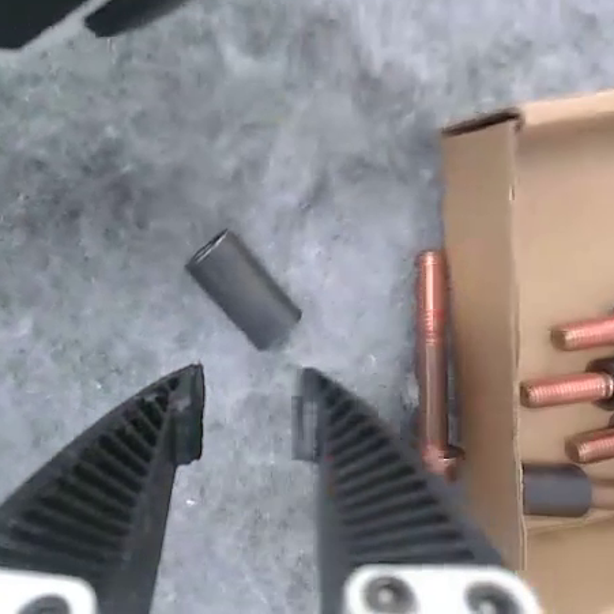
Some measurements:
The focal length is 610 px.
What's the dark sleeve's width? 18 mm
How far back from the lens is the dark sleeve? Roughly 180 mm from the viewpoint.
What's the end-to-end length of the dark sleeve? I'd put the dark sleeve at 39 mm.
